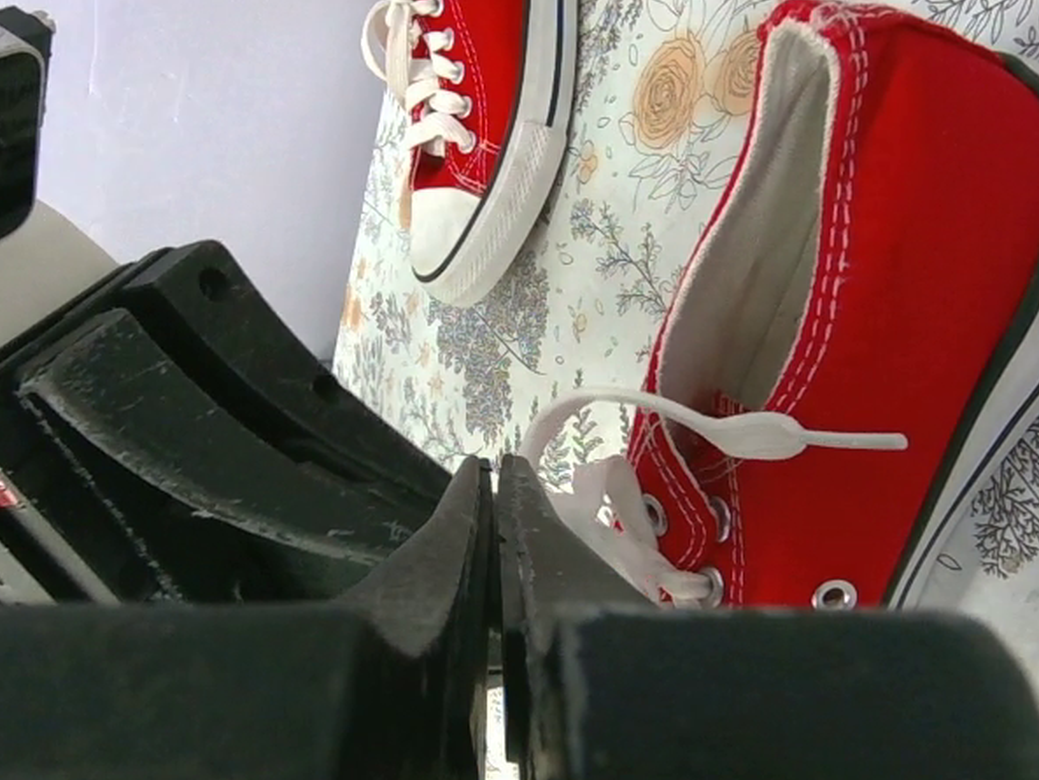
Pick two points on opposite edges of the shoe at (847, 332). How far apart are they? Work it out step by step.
Real span ≈ 7.3 cm
Opposite edges: (697, 246), (1022, 433)
Apparent span = sqrt((1022 - 697)^2 + (433 - 246)^2) = 375 px
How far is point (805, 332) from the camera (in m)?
0.13
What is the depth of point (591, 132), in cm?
31.4
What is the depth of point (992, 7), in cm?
16.7
